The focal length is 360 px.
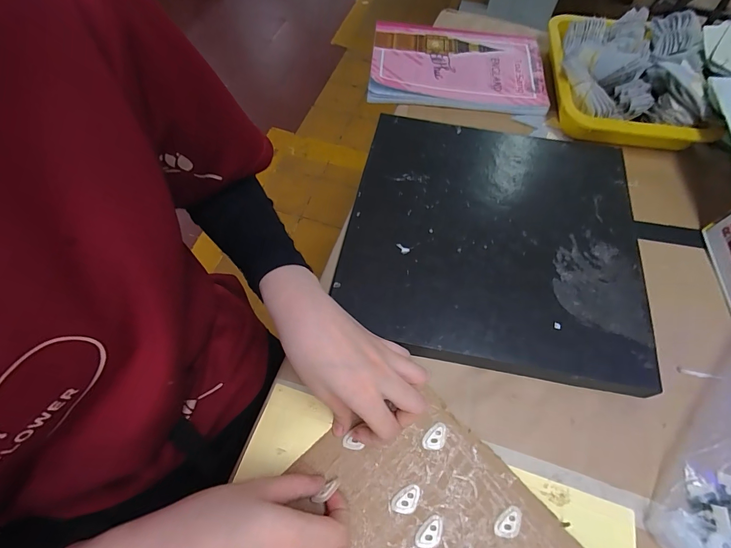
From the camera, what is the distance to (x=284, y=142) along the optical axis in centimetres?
136.3

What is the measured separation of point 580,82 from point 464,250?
0.284 metres

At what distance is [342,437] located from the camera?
0.309 meters

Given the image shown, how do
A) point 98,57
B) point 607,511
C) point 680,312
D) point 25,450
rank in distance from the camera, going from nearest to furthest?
1. point 98,57
2. point 25,450
3. point 607,511
4. point 680,312

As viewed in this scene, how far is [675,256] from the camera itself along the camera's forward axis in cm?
40.2

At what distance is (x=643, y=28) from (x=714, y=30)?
3.84 inches

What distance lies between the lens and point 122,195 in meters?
0.191

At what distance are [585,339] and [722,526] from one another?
16.0cm

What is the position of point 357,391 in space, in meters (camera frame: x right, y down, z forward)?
(-0.006, 0.086, 0.263)

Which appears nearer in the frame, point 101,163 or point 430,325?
point 101,163

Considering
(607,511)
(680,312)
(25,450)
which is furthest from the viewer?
(680,312)

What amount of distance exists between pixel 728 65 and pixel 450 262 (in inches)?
18.61

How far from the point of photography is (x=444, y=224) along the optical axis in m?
0.383

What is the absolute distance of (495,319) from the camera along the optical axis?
1.105 feet

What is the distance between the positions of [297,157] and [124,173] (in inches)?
48.57

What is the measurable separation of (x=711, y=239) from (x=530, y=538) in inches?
14.57

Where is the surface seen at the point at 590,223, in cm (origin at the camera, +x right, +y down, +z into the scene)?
(24.4, -5.5, 39.0)

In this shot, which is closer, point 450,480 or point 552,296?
point 450,480

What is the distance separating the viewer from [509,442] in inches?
12.28

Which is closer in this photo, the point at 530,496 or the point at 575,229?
the point at 530,496

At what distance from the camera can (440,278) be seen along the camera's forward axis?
356mm

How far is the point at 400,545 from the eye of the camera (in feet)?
0.899

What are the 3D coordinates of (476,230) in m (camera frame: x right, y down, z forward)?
(0.118, -0.047, 0.382)
